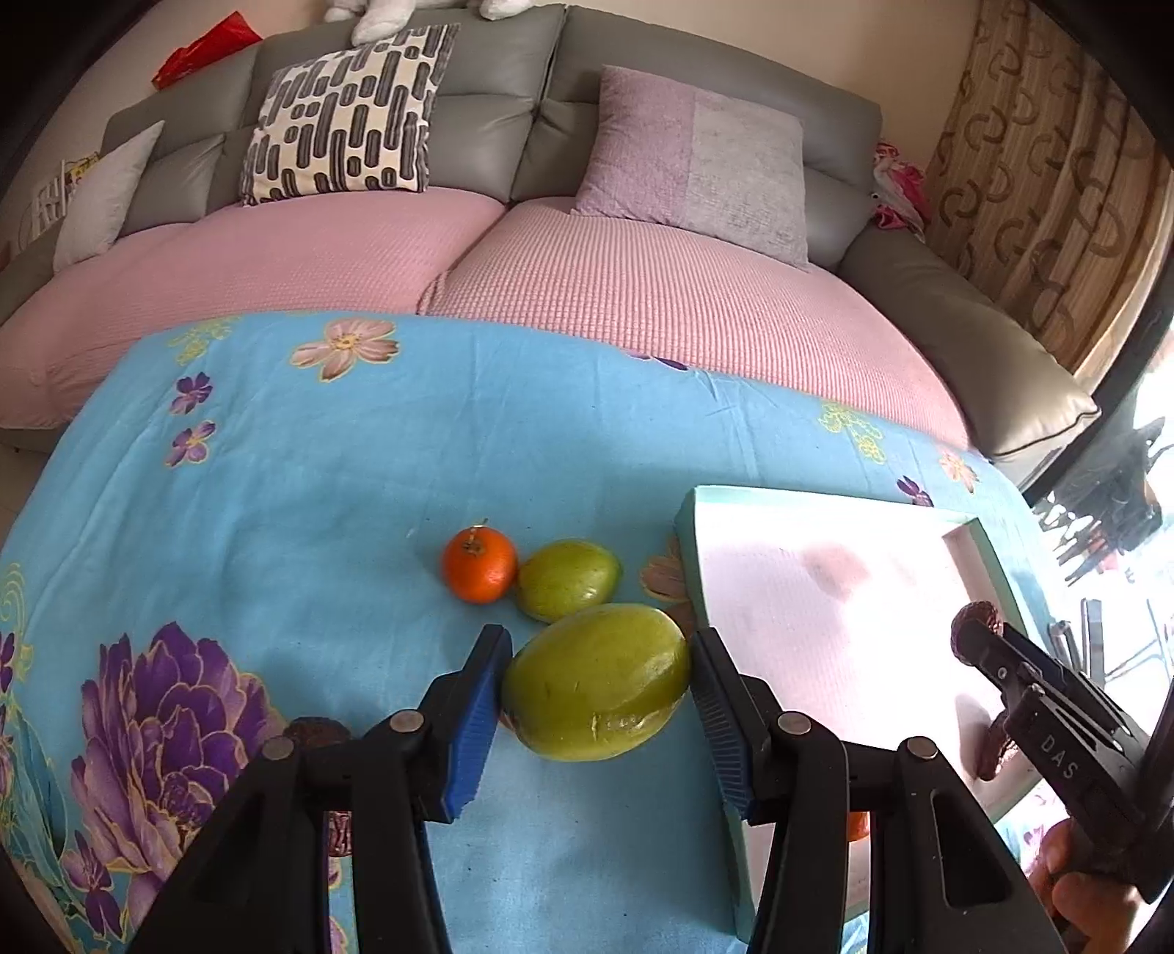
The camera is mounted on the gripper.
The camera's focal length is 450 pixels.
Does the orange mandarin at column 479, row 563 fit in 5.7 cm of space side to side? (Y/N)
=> Y
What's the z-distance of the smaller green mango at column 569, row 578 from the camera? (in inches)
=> Maybe 7.4 in.
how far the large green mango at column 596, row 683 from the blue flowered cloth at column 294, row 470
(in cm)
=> It comes to 22.2 cm.
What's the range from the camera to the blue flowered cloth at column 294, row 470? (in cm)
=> Looks like 21.6 cm.
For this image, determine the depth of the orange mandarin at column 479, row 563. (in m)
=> 0.187 m, roughly.
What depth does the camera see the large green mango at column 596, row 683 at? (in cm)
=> Its depth is about 9.3 cm.
